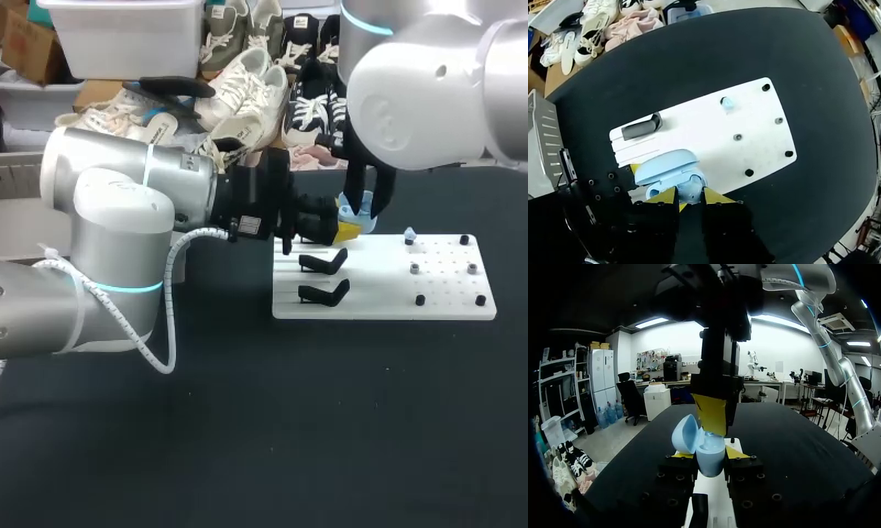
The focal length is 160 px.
**Question:** How far off is pixel <680, 28> from whoever took this picture? Measure in centimeters.
**Answer:** Around 26.2 centimeters.

**Question:** For this image, determine the depth of the small light blue earbud seen at <692, 184>. Measure in centimeters.
**Answer:** I'd say 11.2 centimeters.

**Question:** depth of pixel <624, 113>
Measure in centimeters.
**Answer:** About 24.5 centimeters from the camera.

**Question:** camera to pixel <680, 158> distance pls
Measure in centimeters.
**Answer:** 10.2 centimeters or so.

**Question:** Depth to pixel <742, 133>, please. Measure in centimeters.
**Answer:** It's 24.5 centimeters away.

**Question:** What's the range from the camera to pixel <785, 127>? Measure in centimeters.
**Answer:** That's 25.0 centimeters.

**Question:** Estimate depth: pixel <790, 72>. Measure in centimeters.
**Answer:** 26.7 centimeters.

**Question:** So how far away from us is pixel <703, 73> in this picture? Measure in centimeters.
**Answer:** It's 25.7 centimeters away.

